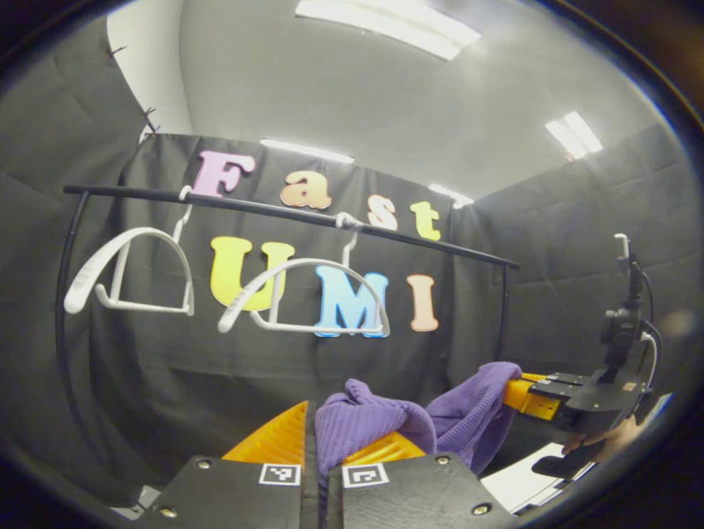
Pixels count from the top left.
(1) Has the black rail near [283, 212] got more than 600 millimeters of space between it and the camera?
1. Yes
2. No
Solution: 2.
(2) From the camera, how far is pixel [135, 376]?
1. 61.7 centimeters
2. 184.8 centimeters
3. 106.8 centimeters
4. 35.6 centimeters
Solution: 1.
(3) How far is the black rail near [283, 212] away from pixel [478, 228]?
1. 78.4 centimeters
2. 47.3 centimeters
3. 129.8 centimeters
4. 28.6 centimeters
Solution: 3.
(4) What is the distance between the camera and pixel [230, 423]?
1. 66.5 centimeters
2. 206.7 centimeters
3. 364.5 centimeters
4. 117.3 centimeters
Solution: 1.
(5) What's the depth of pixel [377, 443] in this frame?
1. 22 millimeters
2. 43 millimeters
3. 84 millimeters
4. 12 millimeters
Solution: 3.
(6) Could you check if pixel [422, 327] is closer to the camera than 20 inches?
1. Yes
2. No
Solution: 2.
